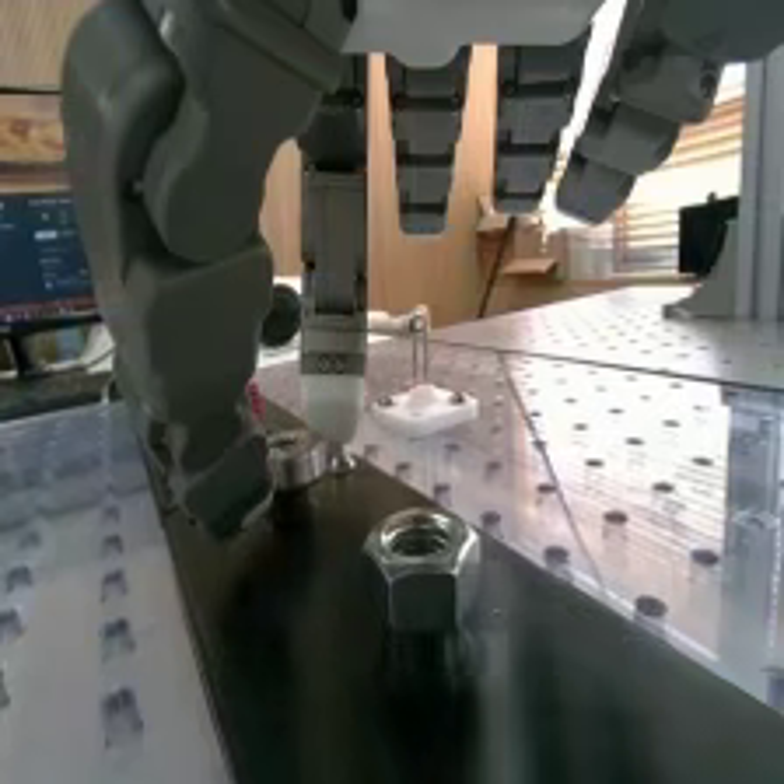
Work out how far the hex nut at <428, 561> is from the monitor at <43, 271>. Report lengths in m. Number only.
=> 1.02
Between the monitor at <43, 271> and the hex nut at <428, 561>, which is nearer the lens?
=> hex nut
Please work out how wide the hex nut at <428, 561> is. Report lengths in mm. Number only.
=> 17
